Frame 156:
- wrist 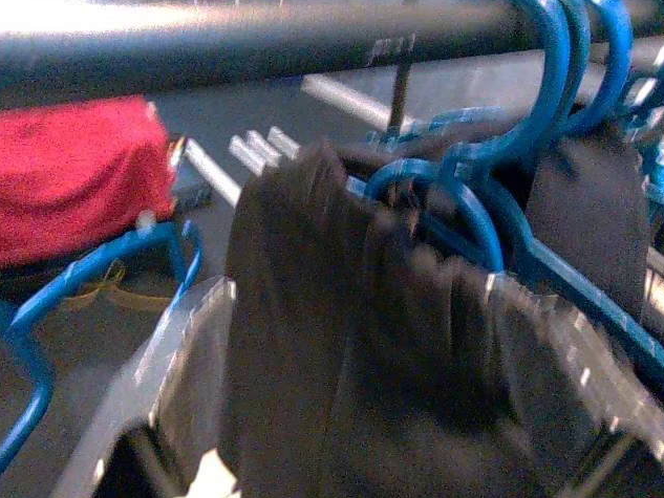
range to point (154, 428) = 6.7 centimetres
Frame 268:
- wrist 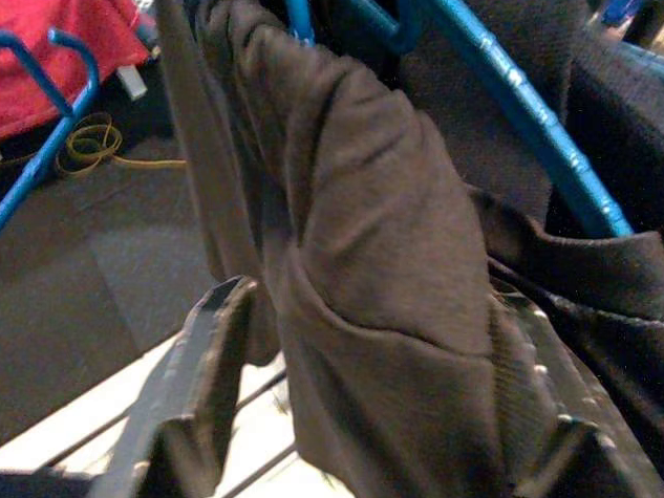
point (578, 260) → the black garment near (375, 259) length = 4.0 centimetres
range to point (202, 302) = 9.0 centimetres
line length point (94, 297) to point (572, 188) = 101.5 centimetres
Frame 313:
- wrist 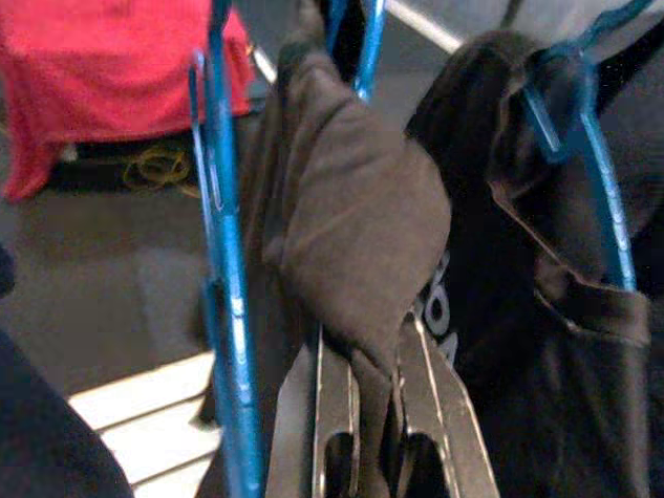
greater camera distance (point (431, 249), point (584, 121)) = point (584, 121)
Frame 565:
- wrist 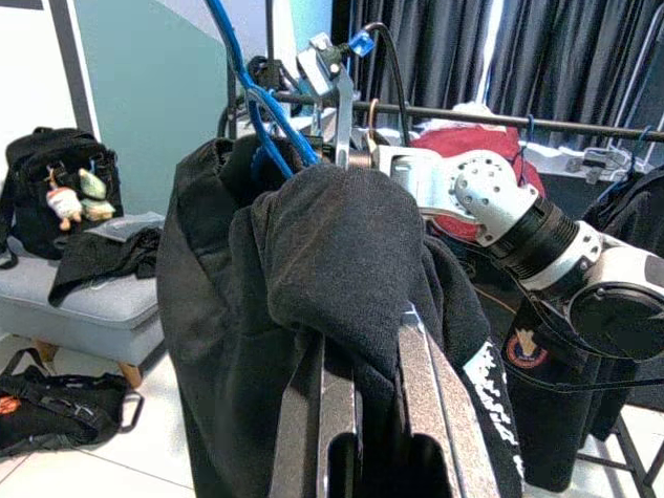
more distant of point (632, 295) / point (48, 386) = point (48, 386)
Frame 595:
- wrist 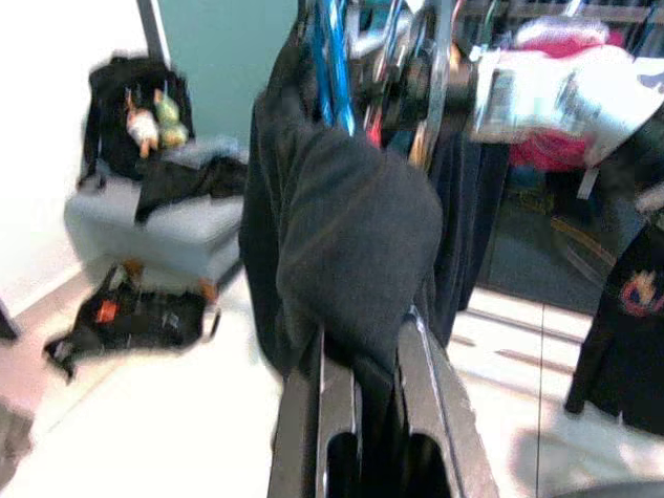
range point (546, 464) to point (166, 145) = 122.7 centimetres
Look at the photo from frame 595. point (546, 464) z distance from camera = 91.8 centimetres
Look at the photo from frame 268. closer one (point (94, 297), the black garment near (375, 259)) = the black garment near (375, 259)
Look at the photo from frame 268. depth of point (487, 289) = 7.9 centimetres
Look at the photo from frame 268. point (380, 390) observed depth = 8.6 centimetres
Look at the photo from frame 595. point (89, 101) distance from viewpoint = 121.8 centimetres
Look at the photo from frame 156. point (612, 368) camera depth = 7.3 centimetres
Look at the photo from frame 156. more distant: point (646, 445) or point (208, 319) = point (208, 319)
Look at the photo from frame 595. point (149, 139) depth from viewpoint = 113.8 centimetres
